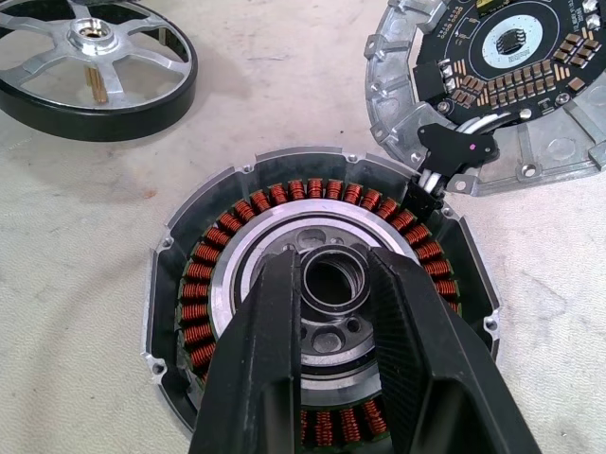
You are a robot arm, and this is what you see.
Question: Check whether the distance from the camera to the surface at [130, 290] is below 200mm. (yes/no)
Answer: yes

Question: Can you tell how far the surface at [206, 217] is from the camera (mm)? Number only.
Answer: 113

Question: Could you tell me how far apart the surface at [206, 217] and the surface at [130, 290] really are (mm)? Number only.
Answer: 36

